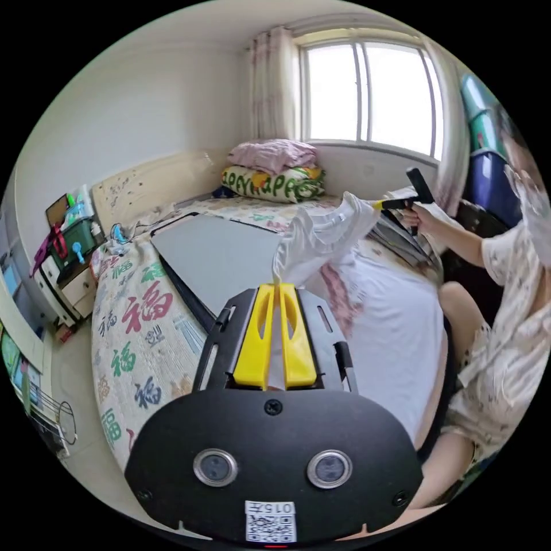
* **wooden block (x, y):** Can't see any wooden block.
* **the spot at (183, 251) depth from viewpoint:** 734mm.
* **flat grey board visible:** Yes.
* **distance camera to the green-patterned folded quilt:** 1296mm.
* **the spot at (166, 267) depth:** 644mm.
